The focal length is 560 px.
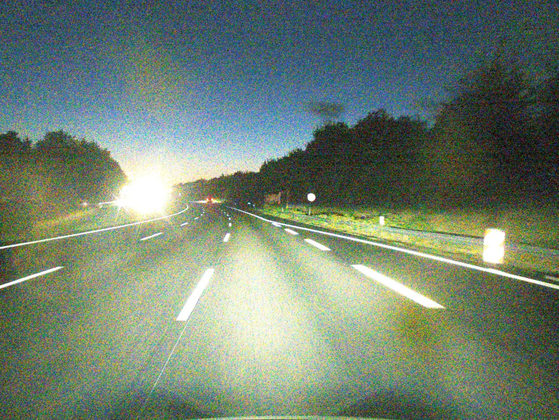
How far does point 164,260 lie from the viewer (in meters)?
15.8

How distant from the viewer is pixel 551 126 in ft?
71.9

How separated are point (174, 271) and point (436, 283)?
5.90 meters

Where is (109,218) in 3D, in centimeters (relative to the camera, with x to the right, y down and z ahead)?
(-1304, 61, 4312)

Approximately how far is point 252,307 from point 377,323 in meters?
2.05

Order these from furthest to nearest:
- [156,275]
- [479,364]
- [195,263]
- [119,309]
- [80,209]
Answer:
1. [80,209]
2. [195,263]
3. [156,275]
4. [119,309]
5. [479,364]

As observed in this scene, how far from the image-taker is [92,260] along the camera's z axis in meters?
15.2

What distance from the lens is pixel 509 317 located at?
26.2 ft

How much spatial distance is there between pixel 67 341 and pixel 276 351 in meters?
2.37

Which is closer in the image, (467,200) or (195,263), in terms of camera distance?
(195,263)

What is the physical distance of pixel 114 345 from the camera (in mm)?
6120

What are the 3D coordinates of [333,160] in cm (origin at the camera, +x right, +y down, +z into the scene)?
(574, -499, 6018)

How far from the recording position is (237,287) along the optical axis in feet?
35.7

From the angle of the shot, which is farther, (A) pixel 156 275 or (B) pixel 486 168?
(B) pixel 486 168

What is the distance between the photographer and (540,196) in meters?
23.1

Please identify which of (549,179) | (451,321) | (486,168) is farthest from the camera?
(486,168)

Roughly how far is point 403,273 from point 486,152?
1691cm

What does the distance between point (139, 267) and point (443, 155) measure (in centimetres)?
2018

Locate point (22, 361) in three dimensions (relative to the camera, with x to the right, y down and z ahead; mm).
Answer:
(-2492, 1393, 5428)

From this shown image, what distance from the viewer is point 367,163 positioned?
52.1 metres

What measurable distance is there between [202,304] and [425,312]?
11.2ft

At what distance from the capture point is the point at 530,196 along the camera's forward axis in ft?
77.9

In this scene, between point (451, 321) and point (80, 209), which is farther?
point (80, 209)
